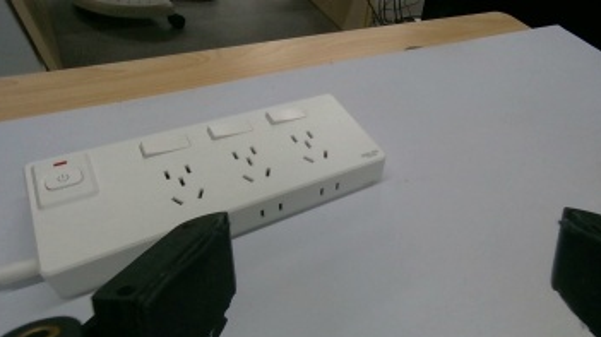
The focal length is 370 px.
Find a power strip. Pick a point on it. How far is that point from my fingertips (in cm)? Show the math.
Where the fingertips would meet: at (386, 230), depth ≈ 11.4 cm
Power strip: at (204, 180), depth ≈ 23.3 cm
Forward = object depth - fingertip depth = 23.3 - 11.4 = 11.9 cm
Right of the fingertips ≈ -10.4 cm
Down from the fingertips ≈ -2.3 cm
Distance = sqrt(forward^2 + right^2 + down^2) = sqrt(11.9^2 + (-10.4)^2 + (-2.3)^2) = 16.0 cm
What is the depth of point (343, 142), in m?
0.277
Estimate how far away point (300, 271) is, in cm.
23.1
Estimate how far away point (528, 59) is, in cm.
47.7
